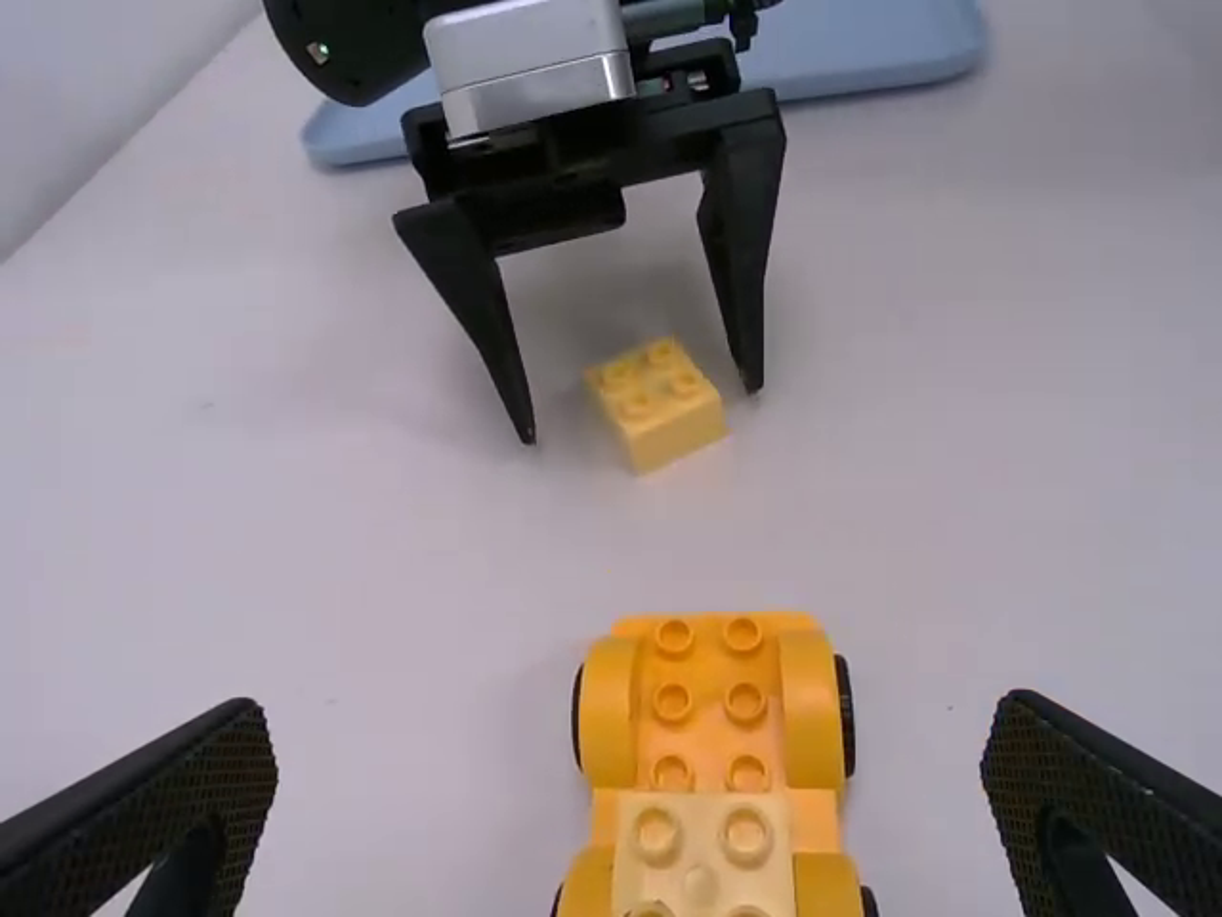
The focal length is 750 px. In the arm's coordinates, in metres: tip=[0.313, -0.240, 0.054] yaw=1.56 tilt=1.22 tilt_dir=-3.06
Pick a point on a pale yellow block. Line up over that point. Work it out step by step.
Pale yellow block: at (699, 854)
Going straight down, the gripper lands at: (700, 853)
Offset right in the image ≈ 0.000 m
Offset up in the image ≈ -0.001 m
Image right, in the arm's axes = (cos(yaw), sin(yaw)) = (cos(1.56), sin(1.56)) = (0.011, 1.000)
Image up, in the arm's axes = (-sin(yaw), cos(yaw)) = (-1.000, 0.011)
Move = offset right × image right + offset up × image up = 0.000 × (0.011, 1.000) + (-0.001) × (-1.000, 0.011) = (0.001, 0.000) m
Target = tip + move = (0.313, -0.240) + (0.001, 0.000) = (0.314, -0.240) m
Length of the move = √(0.001² + 0.000²) = 0.001 m
Lined up before moving (within 0.02 m)? 0.001 < 0.02, so yes
